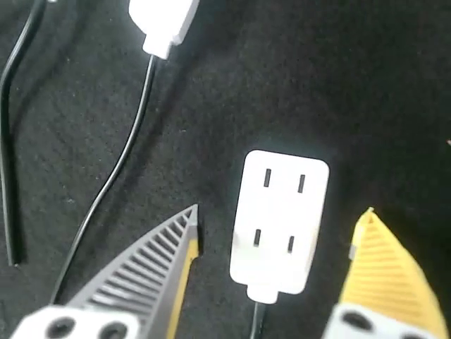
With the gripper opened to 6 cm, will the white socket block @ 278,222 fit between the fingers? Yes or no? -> yes
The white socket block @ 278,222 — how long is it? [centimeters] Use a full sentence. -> Taking its longest dimension, the white socket block @ 278,222 measures about 5.6 cm.
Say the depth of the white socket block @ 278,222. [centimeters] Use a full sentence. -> In this image, the depth of the white socket block @ 278,222 is roughly 11.5 cm.
